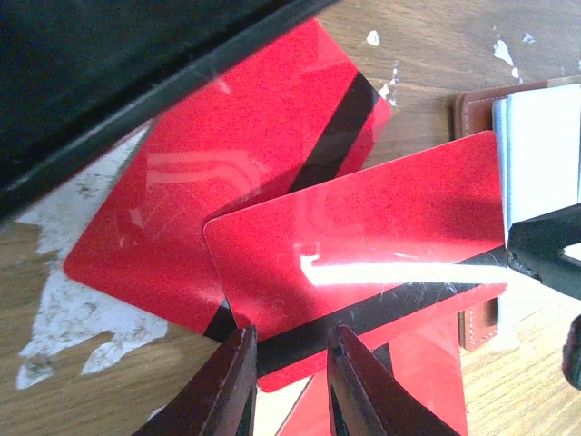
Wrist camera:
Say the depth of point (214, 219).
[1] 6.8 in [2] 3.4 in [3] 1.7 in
[2]
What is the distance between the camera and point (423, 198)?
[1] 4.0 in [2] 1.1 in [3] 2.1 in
[1]
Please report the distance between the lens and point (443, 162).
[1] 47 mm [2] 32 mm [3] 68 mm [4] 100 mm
[4]
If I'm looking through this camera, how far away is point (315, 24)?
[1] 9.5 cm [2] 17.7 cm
[1]
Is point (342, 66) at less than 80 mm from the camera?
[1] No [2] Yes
[1]
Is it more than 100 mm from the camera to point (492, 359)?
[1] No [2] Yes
[2]
